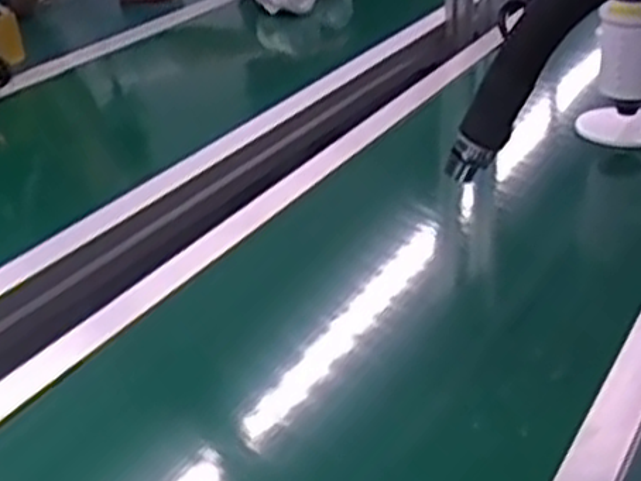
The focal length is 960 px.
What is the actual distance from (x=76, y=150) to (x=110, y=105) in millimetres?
144

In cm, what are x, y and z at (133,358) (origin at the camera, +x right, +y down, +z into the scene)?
(-32.8, 21.0, 169.8)

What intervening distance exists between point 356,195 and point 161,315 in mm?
414

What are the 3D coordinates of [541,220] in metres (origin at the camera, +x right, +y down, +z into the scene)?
(0.373, -0.033, 1.617)

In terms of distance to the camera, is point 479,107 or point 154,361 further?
point 154,361

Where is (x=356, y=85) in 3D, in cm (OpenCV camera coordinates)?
(6.8, -28.6, 181.0)

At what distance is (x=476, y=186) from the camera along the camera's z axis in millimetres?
1862

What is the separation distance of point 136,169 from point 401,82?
677mm

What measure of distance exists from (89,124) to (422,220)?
76.5 cm

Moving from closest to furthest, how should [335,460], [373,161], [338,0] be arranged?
[335,460] < [373,161] < [338,0]

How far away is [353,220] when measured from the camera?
179.8cm

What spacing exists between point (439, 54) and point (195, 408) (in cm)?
78.9

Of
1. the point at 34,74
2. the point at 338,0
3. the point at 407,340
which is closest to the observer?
the point at 407,340

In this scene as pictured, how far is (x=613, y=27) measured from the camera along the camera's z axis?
115.4 centimetres

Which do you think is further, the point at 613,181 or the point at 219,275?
the point at 219,275

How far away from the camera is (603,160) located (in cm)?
120.5

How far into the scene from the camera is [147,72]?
2.045m

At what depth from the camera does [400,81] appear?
187.0cm

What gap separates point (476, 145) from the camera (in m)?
0.603

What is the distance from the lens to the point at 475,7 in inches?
67.18

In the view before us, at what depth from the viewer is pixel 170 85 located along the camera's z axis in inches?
81.59

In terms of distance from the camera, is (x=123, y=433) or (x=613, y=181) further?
(x=123, y=433)

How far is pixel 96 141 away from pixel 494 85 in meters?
1.675
